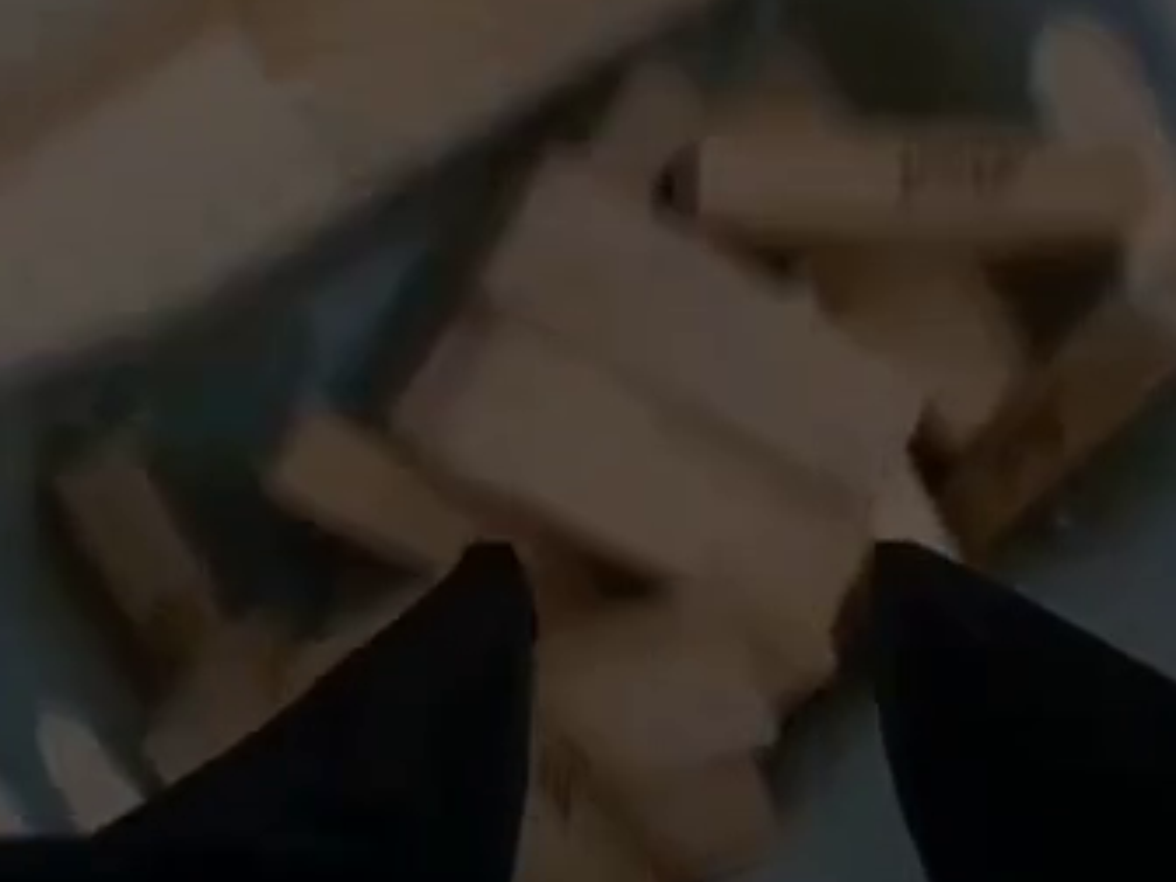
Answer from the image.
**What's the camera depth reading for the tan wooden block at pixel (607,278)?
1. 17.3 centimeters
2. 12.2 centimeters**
1

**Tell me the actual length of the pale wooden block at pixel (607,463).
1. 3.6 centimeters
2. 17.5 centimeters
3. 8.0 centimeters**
3

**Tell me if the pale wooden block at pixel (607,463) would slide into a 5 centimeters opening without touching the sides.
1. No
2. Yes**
2

